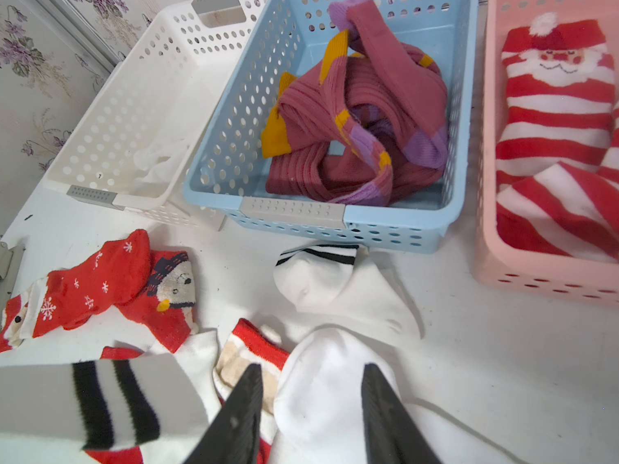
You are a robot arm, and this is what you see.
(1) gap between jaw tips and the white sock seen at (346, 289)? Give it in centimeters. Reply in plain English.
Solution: About 12.1 centimeters.
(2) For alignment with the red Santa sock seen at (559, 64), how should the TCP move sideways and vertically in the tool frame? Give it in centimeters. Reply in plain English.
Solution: 21.6 centimeters to the right and 9.6 centimeters up.
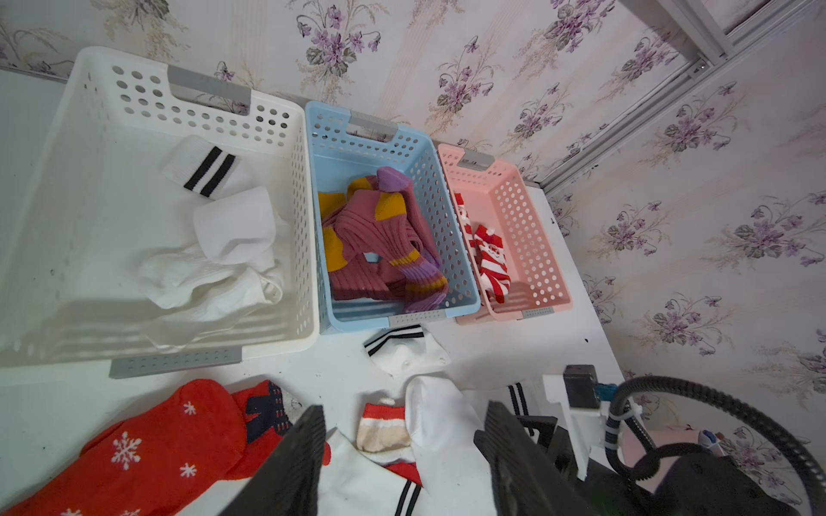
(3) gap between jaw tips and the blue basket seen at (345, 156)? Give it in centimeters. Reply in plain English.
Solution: About 44.7 centimeters.
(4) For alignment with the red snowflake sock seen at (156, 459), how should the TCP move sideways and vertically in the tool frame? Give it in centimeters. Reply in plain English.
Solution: 20.1 centimeters to the left and 15.4 centimeters down.
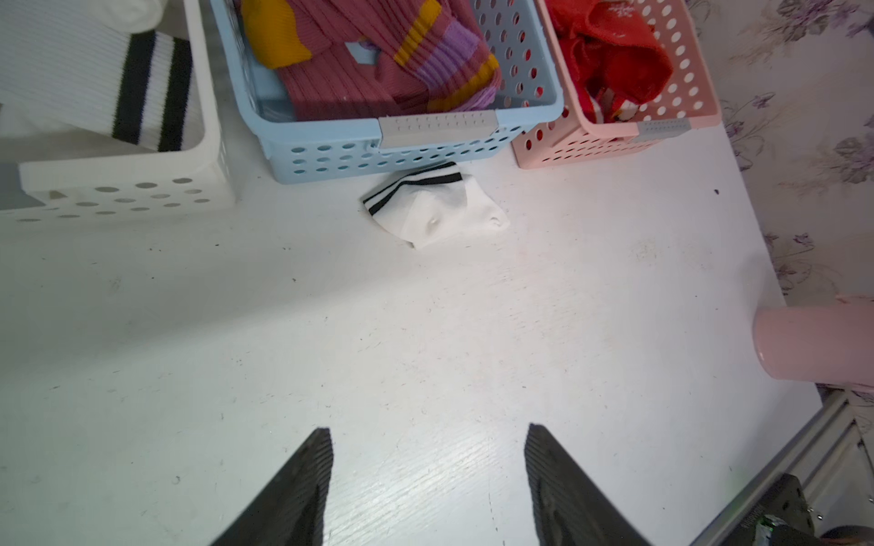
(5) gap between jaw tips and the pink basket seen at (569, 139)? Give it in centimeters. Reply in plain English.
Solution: About 24.2 centimeters.
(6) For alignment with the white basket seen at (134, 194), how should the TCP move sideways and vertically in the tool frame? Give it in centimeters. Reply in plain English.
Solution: 14.9 centimeters to the left and 5.0 centimeters up.
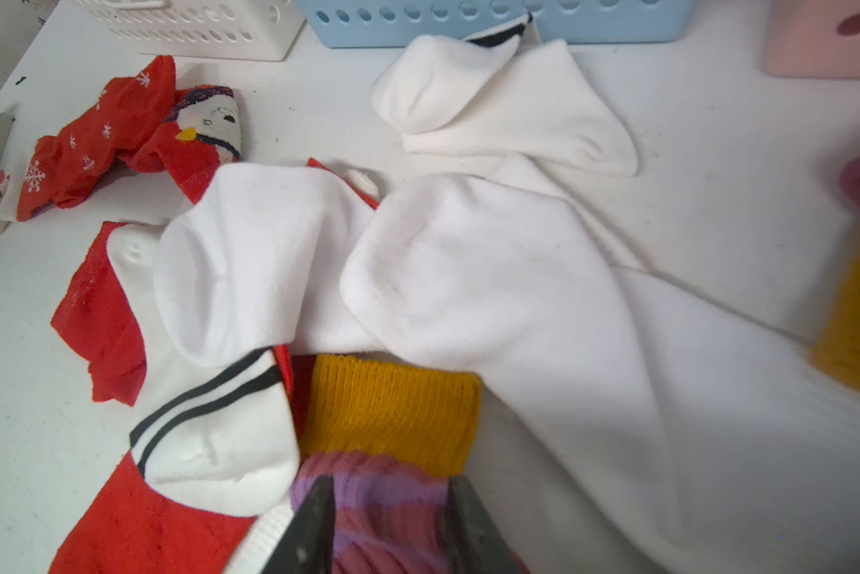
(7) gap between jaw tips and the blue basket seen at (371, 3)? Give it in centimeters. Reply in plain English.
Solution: About 20.8 centimeters.
